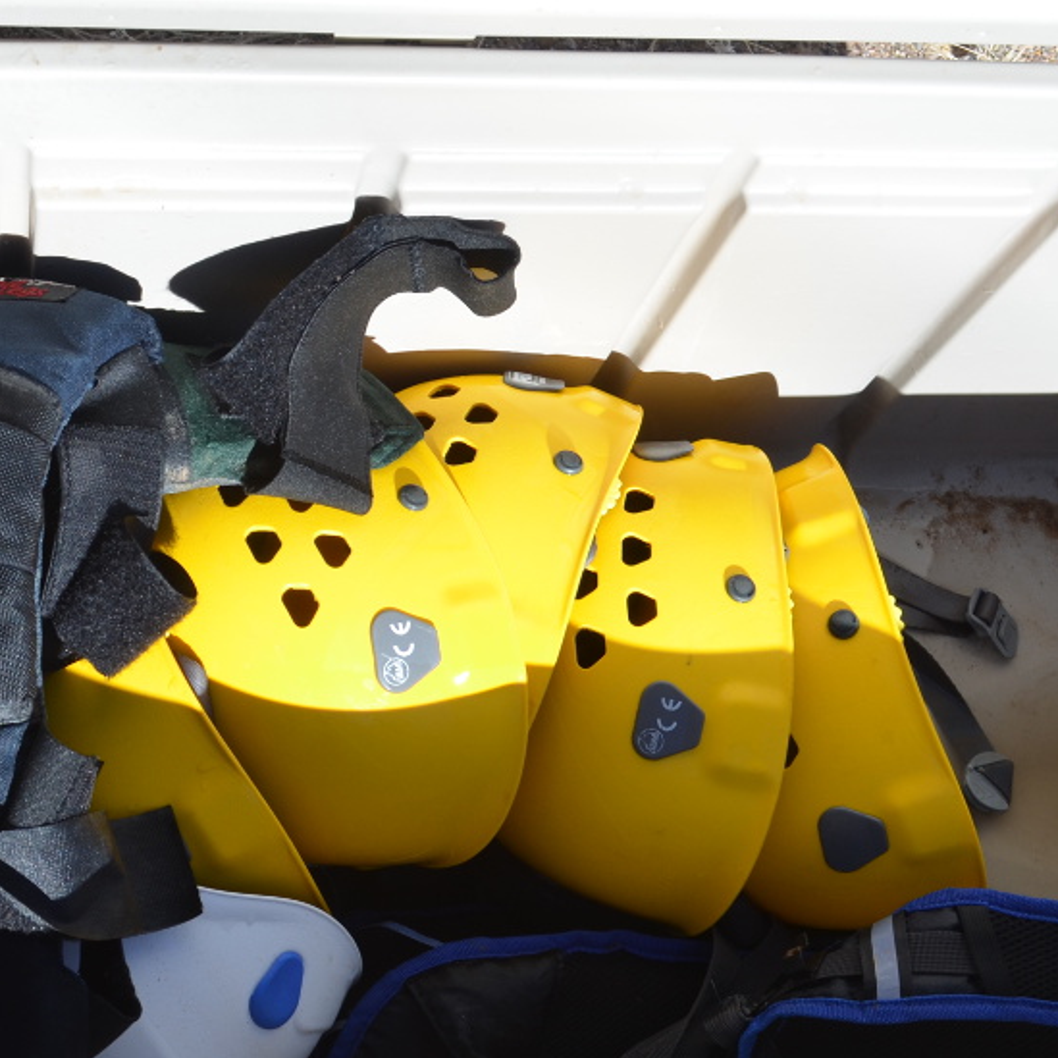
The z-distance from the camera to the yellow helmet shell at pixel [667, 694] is 0.802 m.
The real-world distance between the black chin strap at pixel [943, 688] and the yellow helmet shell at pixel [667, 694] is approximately 0.214 m.
